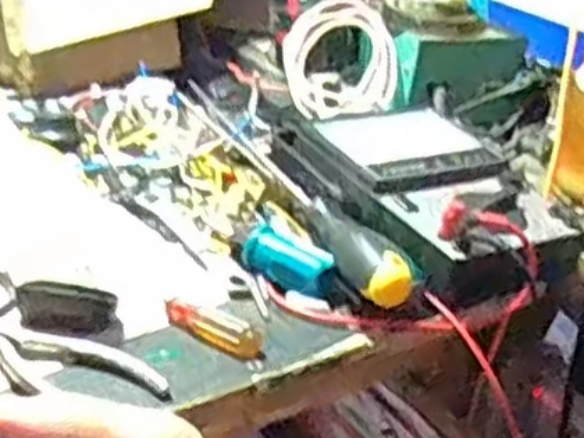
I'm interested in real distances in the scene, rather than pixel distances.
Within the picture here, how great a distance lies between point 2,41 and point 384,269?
1.175ft

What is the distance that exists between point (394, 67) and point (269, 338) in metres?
0.309

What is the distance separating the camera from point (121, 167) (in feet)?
2.046

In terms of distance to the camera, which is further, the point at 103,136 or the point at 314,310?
the point at 103,136

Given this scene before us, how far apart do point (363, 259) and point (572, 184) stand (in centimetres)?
22.1

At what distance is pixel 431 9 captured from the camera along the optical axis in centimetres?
73.6

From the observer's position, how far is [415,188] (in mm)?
582

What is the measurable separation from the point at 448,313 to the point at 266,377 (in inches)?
4.68

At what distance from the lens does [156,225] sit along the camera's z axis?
1.891 ft

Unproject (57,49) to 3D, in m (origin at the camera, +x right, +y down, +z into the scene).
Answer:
(-0.170, -0.123, 0.704)

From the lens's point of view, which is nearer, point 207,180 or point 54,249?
point 54,249

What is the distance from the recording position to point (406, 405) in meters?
0.590

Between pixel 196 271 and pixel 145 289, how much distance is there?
1.29 inches

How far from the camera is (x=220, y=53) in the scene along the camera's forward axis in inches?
31.46

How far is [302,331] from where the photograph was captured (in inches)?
19.87

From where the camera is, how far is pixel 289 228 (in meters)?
0.611

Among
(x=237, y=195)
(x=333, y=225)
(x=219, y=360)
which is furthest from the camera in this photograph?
(x=237, y=195)

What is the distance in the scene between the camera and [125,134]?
0.654 metres

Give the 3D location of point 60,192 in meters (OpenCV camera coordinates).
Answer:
(-0.144, -0.016, 0.597)

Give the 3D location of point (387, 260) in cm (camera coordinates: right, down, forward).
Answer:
(4.8, 2.1, 48.8)

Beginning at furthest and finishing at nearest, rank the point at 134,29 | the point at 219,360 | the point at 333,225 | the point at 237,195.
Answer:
1. the point at 134,29
2. the point at 237,195
3. the point at 333,225
4. the point at 219,360

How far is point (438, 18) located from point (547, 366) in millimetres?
271

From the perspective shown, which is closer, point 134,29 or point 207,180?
point 207,180
